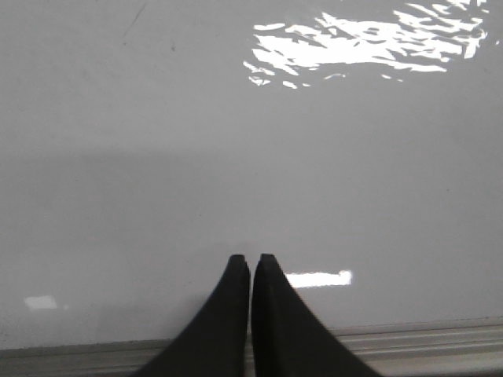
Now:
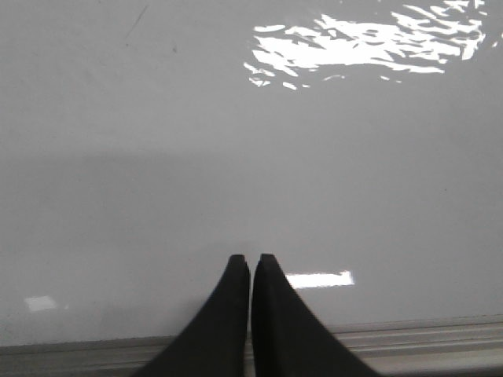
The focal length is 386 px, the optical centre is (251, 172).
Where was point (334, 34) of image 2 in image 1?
[335, 33]
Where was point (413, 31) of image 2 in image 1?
[414, 30]
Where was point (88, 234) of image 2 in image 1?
[86, 235]
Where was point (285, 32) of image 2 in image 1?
[285, 30]
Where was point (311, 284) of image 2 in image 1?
[311, 284]
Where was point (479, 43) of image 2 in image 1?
[481, 41]
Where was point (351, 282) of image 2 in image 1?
[350, 282]
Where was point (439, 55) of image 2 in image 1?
[441, 53]
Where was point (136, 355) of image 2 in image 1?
[134, 358]
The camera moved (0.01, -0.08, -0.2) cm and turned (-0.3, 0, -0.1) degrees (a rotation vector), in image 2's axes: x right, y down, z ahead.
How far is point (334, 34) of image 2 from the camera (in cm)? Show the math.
Match in image 1: (335, 33)
Lens distortion: small
Without the rotation = (335, 33) rotated by (0.3, 0, 0.1) degrees = (335, 31)
Disparity in y = 31 - 34 = -3 px, too small to triangulate
Depth by eye: about 15.9 cm
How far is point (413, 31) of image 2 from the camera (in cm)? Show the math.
Match in image 1: (414, 30)
Lens distortion: small
Without the rotation = (414, 30) rotated by (0.3, 0, 0.1) degrees = (415, 28)
Disparity in y = 28 - 31 = -3 px, too small to triangulate
Depth by eye: about 16.3 cm
